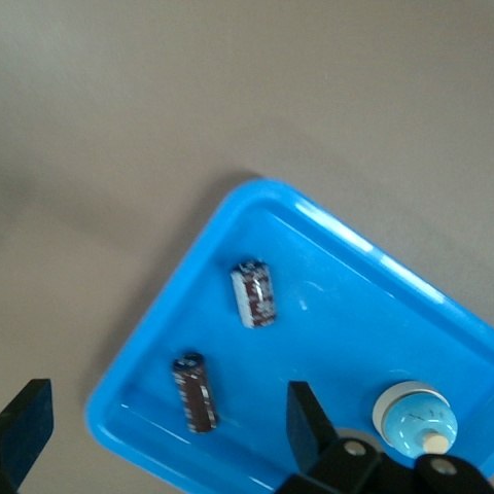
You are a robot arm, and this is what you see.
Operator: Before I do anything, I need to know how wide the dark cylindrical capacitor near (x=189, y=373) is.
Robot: 2.4 cm
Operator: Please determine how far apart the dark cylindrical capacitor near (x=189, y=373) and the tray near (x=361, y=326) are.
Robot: 15.3 cm
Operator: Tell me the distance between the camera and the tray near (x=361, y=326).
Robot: 34.3 cm
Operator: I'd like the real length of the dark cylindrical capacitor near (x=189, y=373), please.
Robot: 6.6 cm
